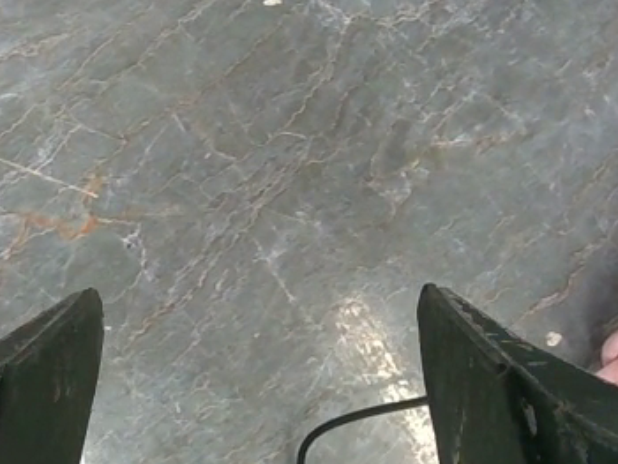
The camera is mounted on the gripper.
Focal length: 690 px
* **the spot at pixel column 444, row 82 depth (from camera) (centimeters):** 33
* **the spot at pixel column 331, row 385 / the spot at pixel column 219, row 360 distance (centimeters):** 5
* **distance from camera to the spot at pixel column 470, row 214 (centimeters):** 32
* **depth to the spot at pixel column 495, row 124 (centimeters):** 33
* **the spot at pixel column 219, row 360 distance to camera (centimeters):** 30
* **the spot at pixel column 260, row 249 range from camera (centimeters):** 31
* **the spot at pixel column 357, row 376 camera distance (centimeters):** 30
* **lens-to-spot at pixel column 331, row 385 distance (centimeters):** 30
